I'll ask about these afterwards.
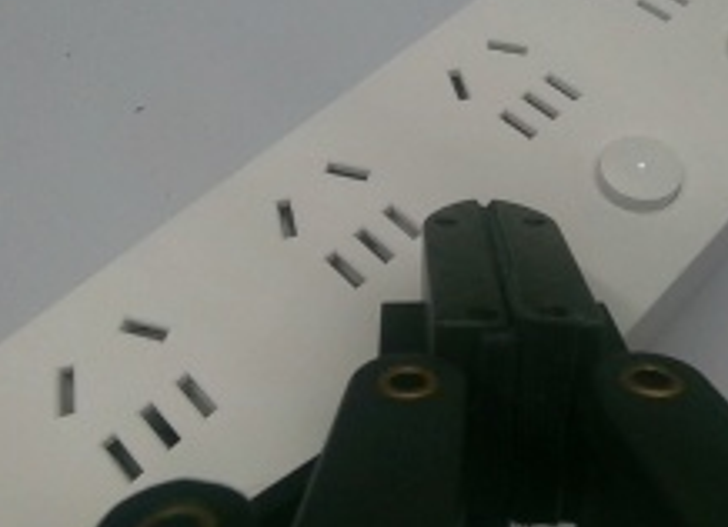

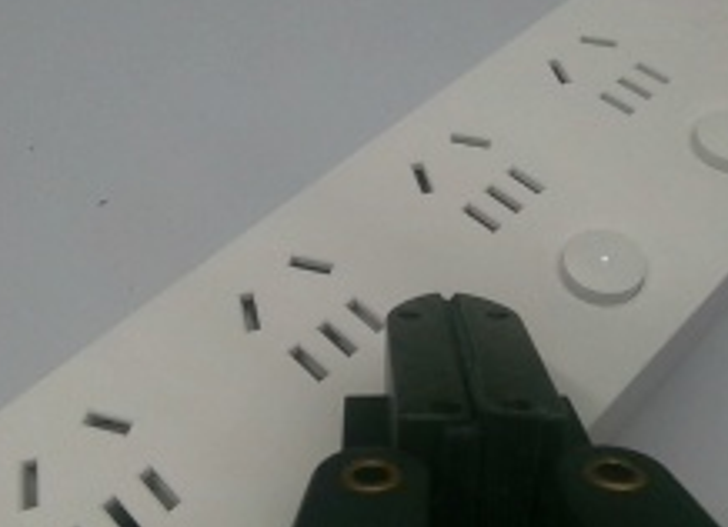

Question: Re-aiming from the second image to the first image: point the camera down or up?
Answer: down

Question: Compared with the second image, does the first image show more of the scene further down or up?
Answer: down

